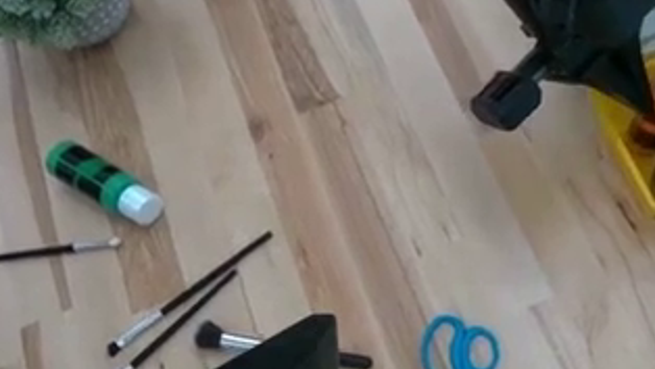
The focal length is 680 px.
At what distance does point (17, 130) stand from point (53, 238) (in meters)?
0.117

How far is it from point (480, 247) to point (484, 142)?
3.63 inches

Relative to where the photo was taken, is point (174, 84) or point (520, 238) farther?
point (174, 84)

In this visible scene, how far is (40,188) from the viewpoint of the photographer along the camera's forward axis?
629 millimetres

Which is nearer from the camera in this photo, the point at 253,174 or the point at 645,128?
the point at 645,128

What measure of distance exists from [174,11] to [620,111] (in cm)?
42.2

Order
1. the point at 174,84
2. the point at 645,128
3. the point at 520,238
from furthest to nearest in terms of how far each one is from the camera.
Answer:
the point at 174,84
the point at 520,238
the point at 645,128

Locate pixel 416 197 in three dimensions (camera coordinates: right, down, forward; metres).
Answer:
(0.073, 0.010, 0.547)

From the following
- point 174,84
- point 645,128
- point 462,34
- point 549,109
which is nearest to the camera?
point 645,128

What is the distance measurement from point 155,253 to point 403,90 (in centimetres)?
24.6

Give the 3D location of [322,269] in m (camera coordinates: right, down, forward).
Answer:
(-0.002, 0.068, 0.540)

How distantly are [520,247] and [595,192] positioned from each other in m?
0.076

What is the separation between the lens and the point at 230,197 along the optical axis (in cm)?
58.5

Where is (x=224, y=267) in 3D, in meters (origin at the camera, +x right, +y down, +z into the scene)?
(-0.079, 0.067, 0.557)

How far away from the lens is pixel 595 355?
18.19 inches

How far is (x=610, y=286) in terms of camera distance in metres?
0.480

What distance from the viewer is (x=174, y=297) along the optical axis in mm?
559

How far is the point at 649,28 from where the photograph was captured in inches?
21.90

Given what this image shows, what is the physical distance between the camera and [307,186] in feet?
1.880

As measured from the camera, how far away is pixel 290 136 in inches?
23.50

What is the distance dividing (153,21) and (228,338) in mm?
321

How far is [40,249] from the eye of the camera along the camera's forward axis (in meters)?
0.601
